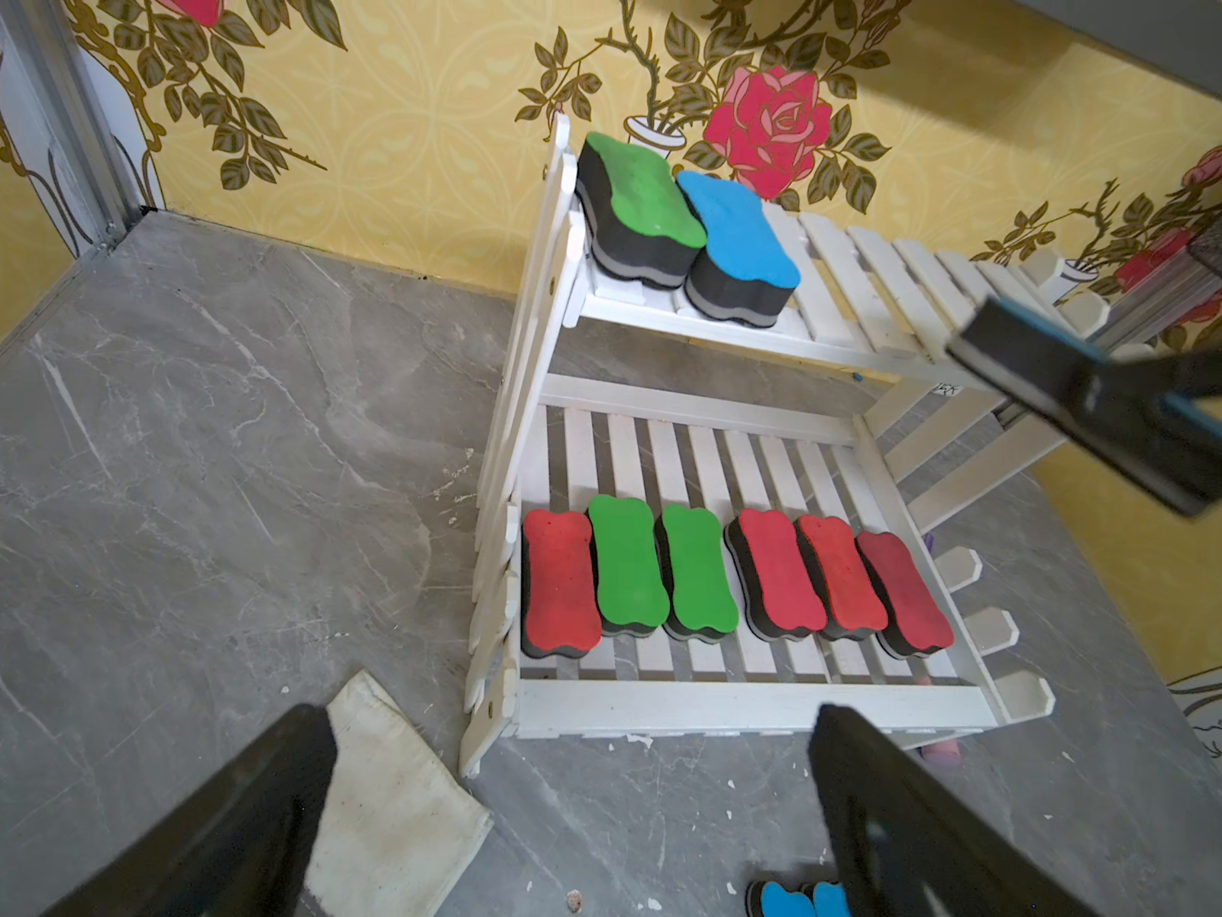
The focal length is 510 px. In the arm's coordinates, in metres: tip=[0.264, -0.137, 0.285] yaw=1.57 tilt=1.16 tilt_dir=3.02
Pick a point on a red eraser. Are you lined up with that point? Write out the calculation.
Red eraser: pixel (838, 571)
Spot straight below the gripper: (446, 836)
Error right in the image ≈ 0.204 m
Error up in the image ≈ 0.116 m
Image right, in the arm's axes = (cos(yaw), sin(yaw)) = (cos(1.57), sin(1.57)) = (0.001, 1.000)
Image up, in the arm's axes = (-sin(yaw), cos(yaw)) = (-1.000, 0.001)
Move = error right * image right + error up * image up = 0.204 * (0.001, 1.000) + 0.116 * (-1.000, 0.001) = (-0.116, 0.204) m
New position = tip + move = (0.264, -0.137) + (-0.116, 0.204) = (0.148, 0.067) m
Distance to move = sqrt((-0.116)^2 + 0.204^2) = 0.235 m
Lined up (within 0.02 m)? 0.235 >= 0.02, so no
